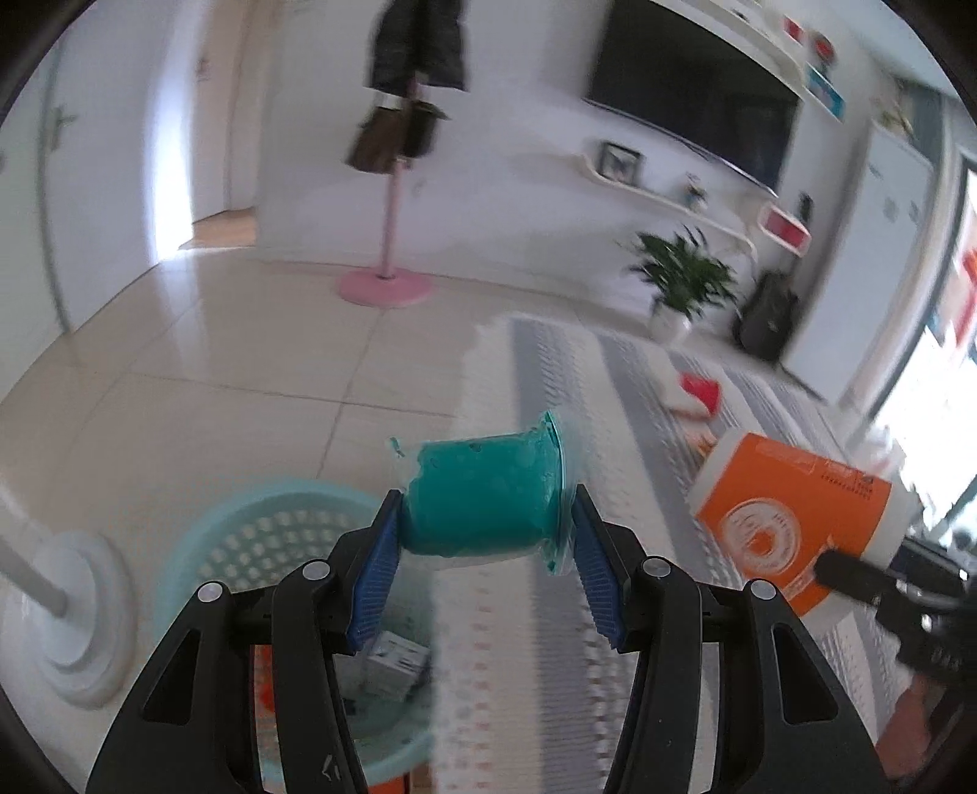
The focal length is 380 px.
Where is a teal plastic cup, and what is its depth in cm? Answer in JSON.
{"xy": [480, 497], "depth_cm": 10.5}
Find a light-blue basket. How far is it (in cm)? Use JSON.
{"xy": [262, 533], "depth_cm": 29.9}
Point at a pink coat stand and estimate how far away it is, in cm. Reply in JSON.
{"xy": [388, 287], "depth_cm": 134.2}
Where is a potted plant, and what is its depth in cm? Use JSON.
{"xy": [690, 280], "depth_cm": 128.6}
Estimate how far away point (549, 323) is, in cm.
49.7
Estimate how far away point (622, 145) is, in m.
1.223
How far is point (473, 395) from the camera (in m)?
0.378
